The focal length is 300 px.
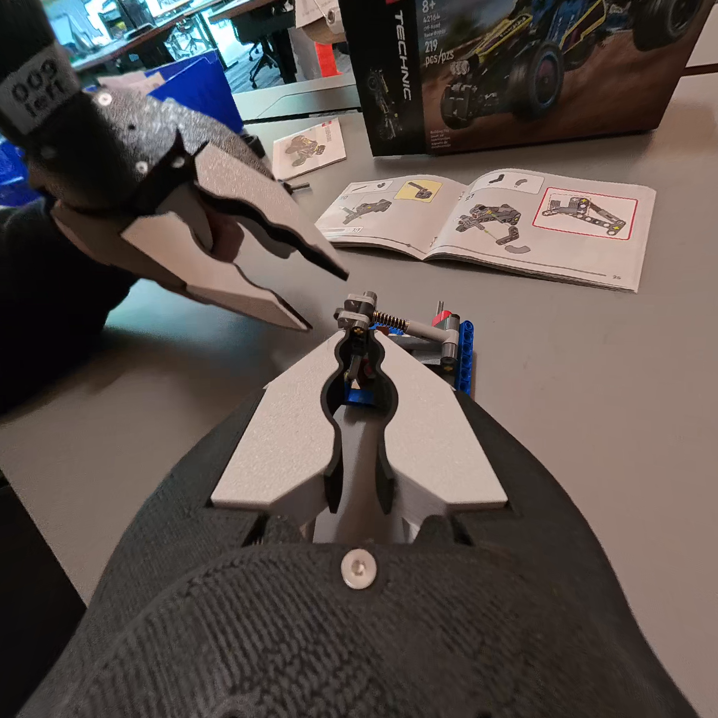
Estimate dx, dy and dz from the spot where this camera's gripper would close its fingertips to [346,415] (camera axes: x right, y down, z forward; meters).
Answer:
(-0.008, 0.049, 0.033)

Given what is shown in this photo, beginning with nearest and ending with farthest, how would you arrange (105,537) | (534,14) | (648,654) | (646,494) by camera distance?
1. (648,654)
2. (646,494)
3. (105,537)
4. (534,14)

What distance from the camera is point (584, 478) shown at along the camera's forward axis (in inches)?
5.37

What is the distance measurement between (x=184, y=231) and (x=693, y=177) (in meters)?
0.338

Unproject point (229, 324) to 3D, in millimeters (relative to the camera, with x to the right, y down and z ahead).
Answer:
(-113, -30, 262)

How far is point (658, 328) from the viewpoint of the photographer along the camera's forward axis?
0.163 m

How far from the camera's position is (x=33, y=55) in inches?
4.85

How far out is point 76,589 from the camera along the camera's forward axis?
0.557 feet

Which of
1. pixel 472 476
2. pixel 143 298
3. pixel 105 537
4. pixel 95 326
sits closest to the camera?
pixel 472 476

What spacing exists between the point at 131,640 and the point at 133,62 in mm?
4254

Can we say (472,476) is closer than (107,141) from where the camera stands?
Yes

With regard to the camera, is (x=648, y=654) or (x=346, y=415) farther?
(x=346, y=415)

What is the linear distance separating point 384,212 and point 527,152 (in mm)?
148

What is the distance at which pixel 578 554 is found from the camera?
0.055m

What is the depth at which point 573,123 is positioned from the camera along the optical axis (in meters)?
0.261

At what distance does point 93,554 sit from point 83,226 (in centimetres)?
18.5

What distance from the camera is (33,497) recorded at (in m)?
0.214

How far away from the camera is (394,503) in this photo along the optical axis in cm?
7.4

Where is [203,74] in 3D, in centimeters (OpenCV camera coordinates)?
(-24.2, -44.2, 46.8)

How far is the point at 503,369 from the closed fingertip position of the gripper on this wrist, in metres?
0.089

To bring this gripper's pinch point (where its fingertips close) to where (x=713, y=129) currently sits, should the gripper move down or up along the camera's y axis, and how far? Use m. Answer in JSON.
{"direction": "up", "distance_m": 0.163}

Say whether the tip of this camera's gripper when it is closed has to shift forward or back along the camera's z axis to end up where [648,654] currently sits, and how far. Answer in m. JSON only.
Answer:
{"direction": "back", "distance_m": 0.109}

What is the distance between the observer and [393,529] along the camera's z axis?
145mm

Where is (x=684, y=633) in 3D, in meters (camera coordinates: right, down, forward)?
(0.113, 0.095, 0.105)

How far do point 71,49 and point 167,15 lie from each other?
1345 mm

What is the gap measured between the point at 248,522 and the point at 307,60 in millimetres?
2992

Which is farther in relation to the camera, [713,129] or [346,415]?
[713,129]
